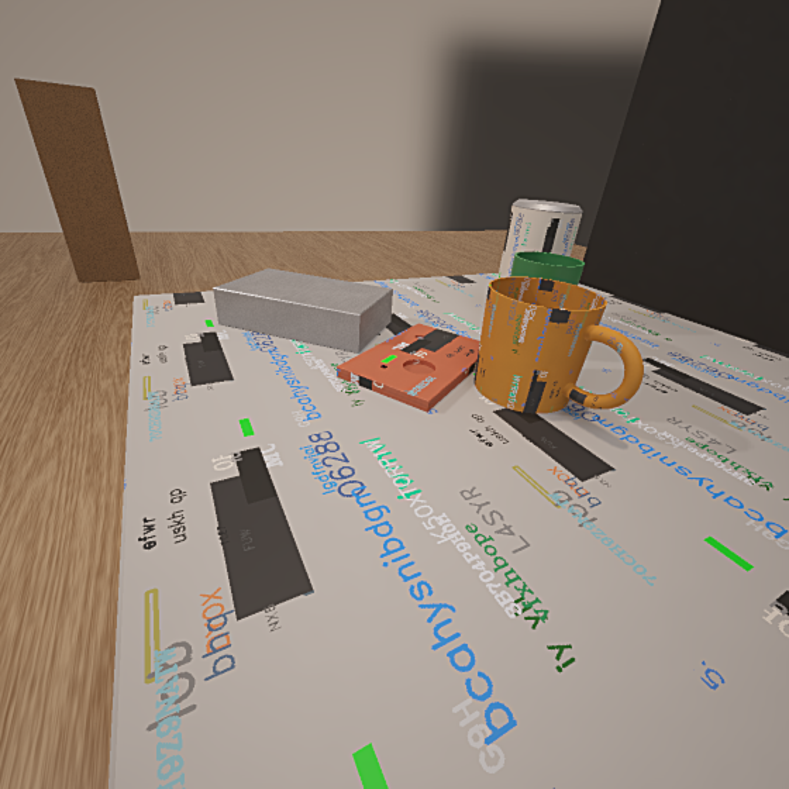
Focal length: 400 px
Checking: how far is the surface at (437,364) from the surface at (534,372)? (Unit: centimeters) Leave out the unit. 8
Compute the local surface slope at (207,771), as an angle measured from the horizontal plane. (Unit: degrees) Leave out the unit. 0
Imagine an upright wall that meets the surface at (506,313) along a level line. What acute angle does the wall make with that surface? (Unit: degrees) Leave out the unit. 2
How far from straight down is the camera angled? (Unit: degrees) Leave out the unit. 60
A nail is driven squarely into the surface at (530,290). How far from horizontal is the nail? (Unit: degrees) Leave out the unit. 2
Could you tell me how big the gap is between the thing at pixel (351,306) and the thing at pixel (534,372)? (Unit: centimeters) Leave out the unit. 10
